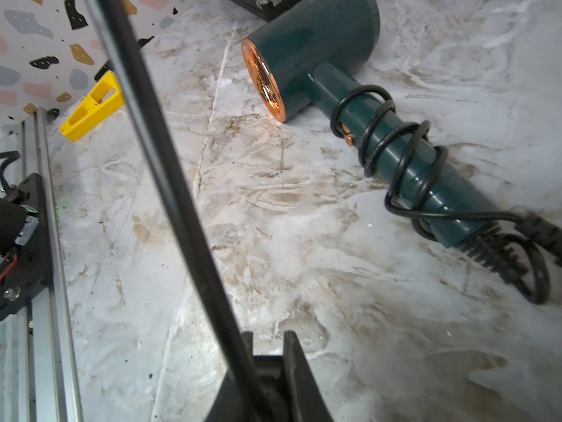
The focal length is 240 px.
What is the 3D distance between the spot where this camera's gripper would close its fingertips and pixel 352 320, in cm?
8.6

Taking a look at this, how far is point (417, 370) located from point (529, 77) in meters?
0.23

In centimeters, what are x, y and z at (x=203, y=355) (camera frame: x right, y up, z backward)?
(-5.9, -10.2, -17.6)

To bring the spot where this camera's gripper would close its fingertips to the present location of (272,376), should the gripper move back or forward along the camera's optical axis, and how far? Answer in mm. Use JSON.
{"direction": "back", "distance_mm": 22}

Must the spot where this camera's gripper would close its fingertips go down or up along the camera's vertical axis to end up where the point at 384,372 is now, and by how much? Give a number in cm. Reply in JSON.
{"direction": "down", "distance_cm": 4.0}

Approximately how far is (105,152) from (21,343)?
225 mm

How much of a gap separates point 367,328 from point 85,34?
650mm

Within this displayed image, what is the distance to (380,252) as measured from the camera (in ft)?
0.57

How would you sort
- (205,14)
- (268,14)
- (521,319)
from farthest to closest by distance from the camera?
(205,14) → (268,14) → (521,319)

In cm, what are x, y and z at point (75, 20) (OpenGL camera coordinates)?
(-38.5, 33.2, -41.9)

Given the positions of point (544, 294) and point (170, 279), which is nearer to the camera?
point (544, 294)

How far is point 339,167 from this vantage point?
213 mm

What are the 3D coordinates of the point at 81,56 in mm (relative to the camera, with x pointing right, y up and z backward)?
(-402, 289, -452)

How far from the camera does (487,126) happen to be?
0.19 metres

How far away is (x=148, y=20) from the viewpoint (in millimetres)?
484

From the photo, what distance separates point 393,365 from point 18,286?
0.37 meters

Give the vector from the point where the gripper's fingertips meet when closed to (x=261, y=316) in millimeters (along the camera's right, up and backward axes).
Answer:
(-11, -24, -82)

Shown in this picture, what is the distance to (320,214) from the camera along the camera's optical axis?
19.9 cm

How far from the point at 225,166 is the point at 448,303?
0.698 ft

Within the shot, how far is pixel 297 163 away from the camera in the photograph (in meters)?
0.23

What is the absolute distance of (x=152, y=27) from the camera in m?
0.49

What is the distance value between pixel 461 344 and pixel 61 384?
31.0cm

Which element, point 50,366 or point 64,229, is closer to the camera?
point 50,366

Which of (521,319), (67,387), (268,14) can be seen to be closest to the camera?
(521,319)

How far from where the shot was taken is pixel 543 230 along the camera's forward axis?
0.12 m

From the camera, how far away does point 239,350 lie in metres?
0.06
